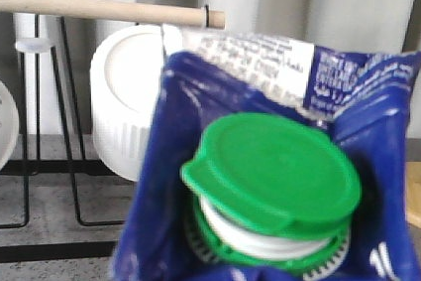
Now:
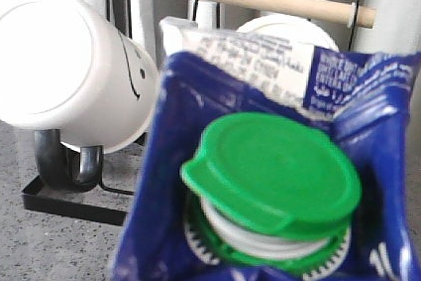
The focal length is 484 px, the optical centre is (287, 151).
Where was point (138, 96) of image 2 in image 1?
out of view
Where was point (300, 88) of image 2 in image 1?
moved
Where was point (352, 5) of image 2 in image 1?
[201, 9]
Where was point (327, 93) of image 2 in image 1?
moved
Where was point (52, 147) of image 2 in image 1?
out of view
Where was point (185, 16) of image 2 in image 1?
[9, 32]
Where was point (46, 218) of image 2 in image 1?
out of view
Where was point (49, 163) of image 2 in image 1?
out of view
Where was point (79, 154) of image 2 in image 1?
out of view
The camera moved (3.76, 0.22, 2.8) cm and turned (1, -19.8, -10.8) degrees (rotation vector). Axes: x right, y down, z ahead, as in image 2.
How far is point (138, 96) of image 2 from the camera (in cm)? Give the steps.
Match in image 1: out of view, so can't triangulate
Depth by eye: about 32.5 cm
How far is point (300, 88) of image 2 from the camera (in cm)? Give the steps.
Match in image 1: it moved, so can't triangulate
Depth by eye: about 9.8 cm
